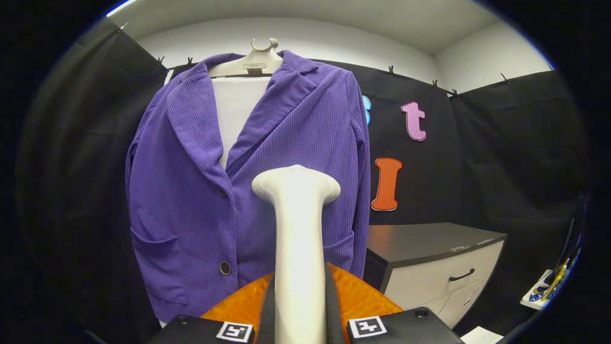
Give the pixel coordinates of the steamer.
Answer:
(298,256)

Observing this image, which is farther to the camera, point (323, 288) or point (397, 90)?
point (397, 90)

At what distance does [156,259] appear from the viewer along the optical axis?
0.752 feet

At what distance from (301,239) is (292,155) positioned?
0.184 m

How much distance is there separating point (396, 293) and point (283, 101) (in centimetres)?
46.0

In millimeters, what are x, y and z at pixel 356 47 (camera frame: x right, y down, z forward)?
(521, -1486, 1615)

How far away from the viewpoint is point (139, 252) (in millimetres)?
222

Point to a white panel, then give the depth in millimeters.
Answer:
(236, 110), 307 millimeters

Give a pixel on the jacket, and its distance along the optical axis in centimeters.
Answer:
(193, 208), 25.4 centimeters

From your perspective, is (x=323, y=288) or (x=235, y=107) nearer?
(x=323, y=288)

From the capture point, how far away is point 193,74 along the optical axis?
297 millimetres

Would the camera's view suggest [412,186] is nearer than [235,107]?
No

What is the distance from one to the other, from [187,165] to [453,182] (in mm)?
1377

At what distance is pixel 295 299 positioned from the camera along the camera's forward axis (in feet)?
0.287

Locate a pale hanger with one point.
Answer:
[256,61]

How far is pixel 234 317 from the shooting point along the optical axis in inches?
2.59

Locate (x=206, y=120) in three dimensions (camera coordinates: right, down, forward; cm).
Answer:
(-15.6, -9.9, 28.2)

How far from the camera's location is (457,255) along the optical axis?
12.71 inches

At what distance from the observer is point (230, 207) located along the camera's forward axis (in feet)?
0.806

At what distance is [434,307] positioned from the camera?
0.326 metres

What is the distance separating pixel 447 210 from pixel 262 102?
4.162 feet
